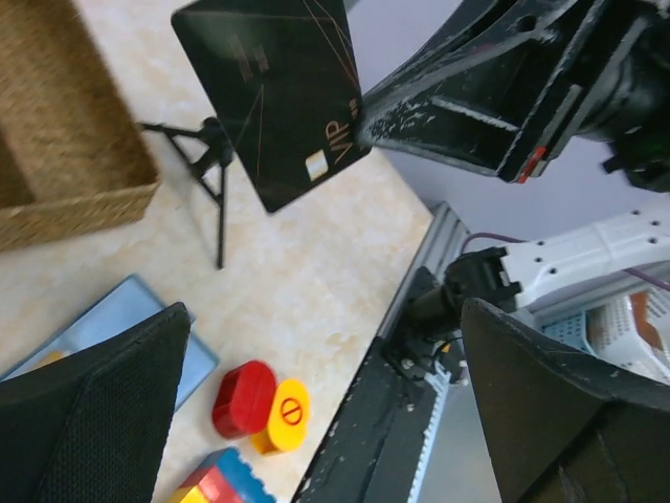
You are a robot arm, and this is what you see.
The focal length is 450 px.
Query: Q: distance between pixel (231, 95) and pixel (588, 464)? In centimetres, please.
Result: Approximately 13.8 centimetres
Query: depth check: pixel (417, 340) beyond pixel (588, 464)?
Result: Yes
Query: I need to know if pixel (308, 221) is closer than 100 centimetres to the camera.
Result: Yes
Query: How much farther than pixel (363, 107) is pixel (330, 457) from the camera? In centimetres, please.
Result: Approximately 25.7 centimetres
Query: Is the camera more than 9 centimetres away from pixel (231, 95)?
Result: Yes
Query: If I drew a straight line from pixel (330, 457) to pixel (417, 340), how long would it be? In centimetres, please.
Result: Approximately 20.5 centimetres
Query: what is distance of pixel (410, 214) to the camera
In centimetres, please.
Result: Approximately 76.6 centimetres
